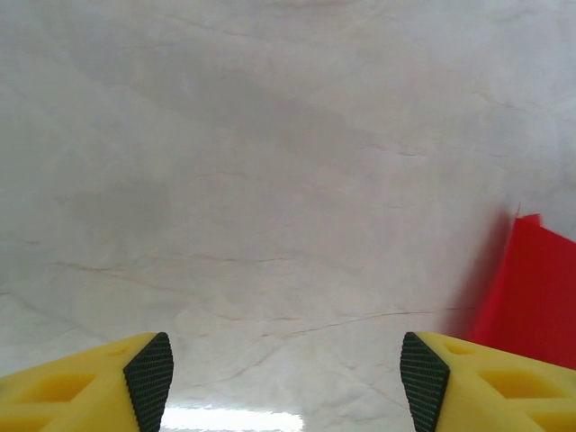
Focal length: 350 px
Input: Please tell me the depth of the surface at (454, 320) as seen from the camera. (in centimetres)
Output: 19.3 cm
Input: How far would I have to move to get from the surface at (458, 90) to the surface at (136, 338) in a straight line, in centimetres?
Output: 19.5 cm
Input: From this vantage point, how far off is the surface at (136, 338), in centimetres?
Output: 8.4 cm
